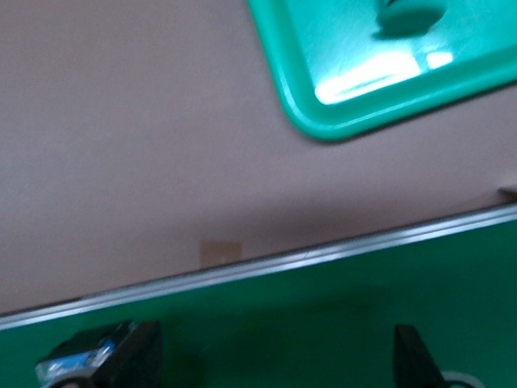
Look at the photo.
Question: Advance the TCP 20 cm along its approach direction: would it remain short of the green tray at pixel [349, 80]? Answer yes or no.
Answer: no

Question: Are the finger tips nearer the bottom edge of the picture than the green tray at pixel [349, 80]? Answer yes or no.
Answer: Yes.

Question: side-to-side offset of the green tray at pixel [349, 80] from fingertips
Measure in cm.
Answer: The lateral offset of the green tray at pixel [349, 80] from the gripper fingertips is 3.9 cm to the right.

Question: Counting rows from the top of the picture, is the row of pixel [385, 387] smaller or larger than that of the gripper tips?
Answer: The row number is larger for pixel [385, 387].

